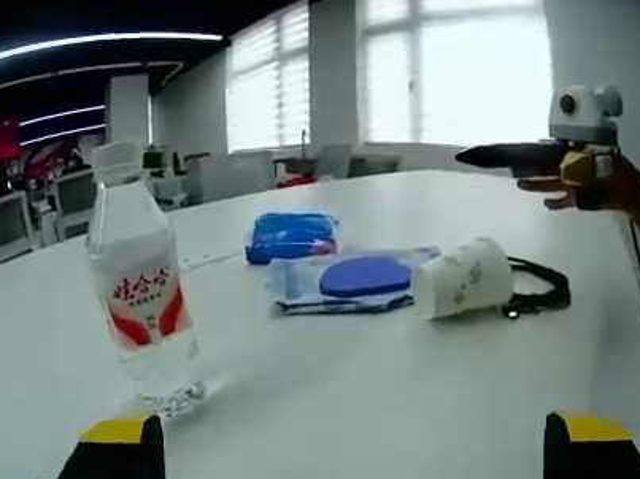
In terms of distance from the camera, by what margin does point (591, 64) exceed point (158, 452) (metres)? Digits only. 1.33
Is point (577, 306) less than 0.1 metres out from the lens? No.
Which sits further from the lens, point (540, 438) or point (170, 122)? point (170, 122)
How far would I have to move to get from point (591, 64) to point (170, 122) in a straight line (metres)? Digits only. 6.46
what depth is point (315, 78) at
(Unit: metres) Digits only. 3.19
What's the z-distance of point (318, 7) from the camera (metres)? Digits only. 2.94
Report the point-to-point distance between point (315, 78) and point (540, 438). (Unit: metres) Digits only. 3.53
